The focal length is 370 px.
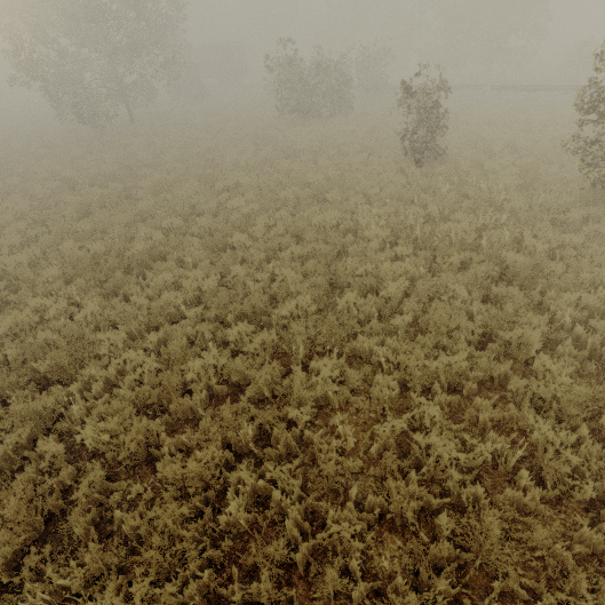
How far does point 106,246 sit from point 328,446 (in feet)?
28.1

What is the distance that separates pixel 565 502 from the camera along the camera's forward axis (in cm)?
407

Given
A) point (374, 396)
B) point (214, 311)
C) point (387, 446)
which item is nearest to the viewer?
point (387, 446)

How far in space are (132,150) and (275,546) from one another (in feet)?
68.4

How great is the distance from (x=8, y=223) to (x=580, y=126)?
17.1 m

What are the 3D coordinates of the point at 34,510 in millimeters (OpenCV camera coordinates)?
(-3067, 2384, 4513)

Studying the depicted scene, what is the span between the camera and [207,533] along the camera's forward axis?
169 inches

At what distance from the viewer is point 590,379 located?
533cm

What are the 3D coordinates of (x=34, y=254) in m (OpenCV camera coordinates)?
(-7.52, -1.39, 10.75)

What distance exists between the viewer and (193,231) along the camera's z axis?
10.9 m

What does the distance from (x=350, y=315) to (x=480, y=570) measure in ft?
13.7

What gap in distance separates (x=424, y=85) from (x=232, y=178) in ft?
25.3

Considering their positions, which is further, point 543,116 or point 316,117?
point 316,117

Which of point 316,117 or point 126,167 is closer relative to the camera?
point 126,167

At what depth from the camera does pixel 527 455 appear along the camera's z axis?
4.55 metres

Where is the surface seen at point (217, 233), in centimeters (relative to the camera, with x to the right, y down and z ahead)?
(-219, -182, 965)

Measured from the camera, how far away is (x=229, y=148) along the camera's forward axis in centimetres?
1954

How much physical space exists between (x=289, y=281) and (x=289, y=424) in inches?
125

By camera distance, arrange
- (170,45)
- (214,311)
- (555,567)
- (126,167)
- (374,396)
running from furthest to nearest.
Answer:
(170,45) > (126,167) > (214,311) > (374,396) > (555,567)

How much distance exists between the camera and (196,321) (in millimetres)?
7574

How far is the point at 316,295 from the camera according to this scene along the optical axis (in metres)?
7.29

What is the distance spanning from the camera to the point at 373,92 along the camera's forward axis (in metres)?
29.3

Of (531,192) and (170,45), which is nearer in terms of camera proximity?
(531,192)
